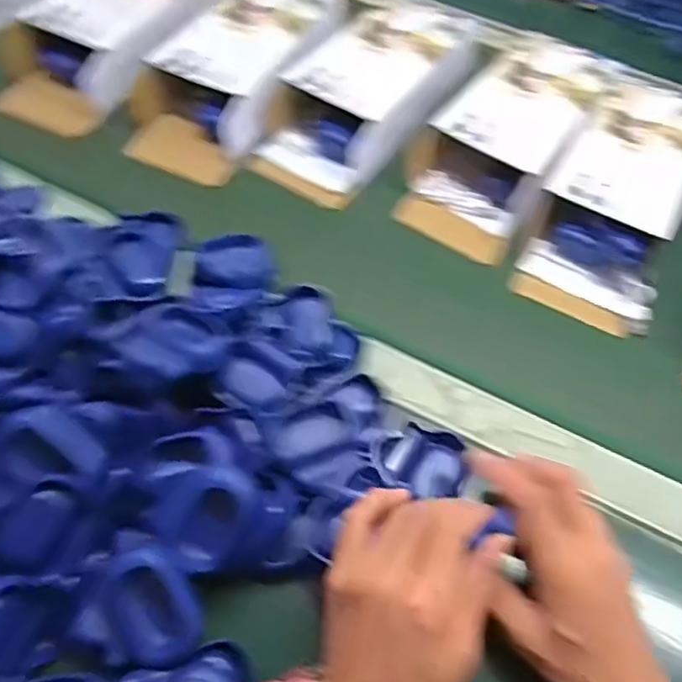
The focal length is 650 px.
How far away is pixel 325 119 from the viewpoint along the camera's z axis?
57.1cm

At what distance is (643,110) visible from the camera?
549 millimetres

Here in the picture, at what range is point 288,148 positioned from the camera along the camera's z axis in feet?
1.923

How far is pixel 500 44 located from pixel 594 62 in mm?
88

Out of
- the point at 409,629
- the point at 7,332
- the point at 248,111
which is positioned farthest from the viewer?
the point at 248,111

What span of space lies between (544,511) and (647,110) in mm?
391

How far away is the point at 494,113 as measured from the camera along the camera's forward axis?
1.827 ft

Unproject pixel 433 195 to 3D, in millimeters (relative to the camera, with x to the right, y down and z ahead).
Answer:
(82, -128, 562)

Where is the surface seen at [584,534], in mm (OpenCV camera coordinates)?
(133, 105, 348)

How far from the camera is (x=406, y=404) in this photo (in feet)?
1.459

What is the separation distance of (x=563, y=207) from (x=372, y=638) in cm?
35.6

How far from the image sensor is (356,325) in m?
0.463

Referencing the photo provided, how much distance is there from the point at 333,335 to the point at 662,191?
11.71 inches

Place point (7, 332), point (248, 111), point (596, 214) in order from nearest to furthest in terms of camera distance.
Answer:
point (7, 332) < point (596, 214) < point (248, 111)

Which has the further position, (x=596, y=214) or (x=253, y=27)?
(x=253, y=27)

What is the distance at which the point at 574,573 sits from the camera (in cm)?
34.0

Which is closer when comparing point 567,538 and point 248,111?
point 567,538

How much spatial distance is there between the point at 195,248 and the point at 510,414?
26.8 cm

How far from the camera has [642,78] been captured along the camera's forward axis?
580mm

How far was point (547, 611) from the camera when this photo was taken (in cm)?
33.8

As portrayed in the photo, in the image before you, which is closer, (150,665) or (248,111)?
(150,665)

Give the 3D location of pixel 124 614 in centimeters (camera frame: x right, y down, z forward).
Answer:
(-11.3, 14.4, 35.4)

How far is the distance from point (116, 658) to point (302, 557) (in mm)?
109
